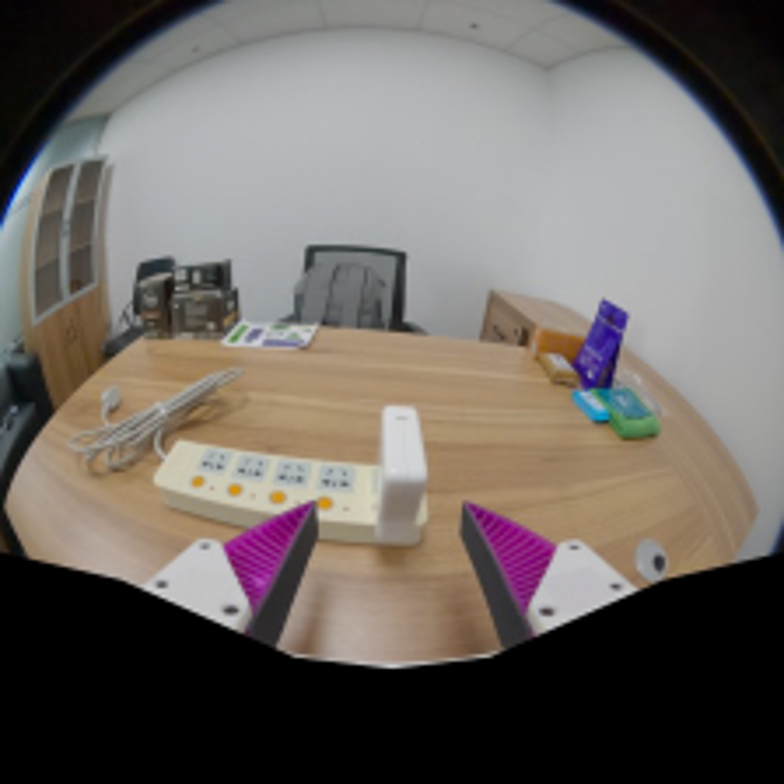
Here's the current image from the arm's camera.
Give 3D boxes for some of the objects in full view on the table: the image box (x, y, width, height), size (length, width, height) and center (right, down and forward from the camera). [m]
white power strip: [154, 406, 273, 140]; [0.250, 0.080, 0.115]; [-0.100, 0.067, 0.232] m

